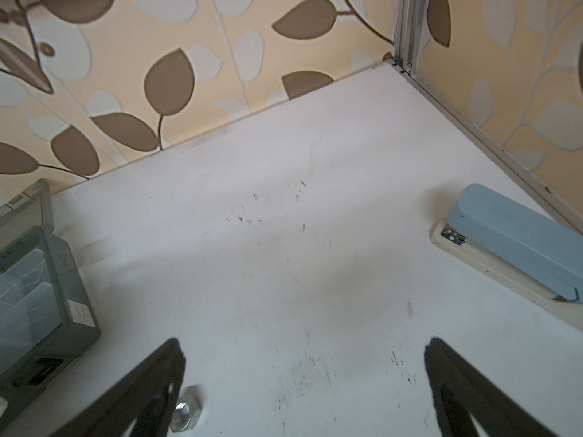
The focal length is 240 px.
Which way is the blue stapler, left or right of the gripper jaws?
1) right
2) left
1

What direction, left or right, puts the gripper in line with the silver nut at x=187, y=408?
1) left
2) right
1

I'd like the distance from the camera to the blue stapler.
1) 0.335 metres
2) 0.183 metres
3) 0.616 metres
2

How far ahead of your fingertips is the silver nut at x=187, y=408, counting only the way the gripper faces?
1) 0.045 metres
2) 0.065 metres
2

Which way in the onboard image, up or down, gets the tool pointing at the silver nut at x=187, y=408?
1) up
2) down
2

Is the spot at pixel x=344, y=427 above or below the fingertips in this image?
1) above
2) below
2

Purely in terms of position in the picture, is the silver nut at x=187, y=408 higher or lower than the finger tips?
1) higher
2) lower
2

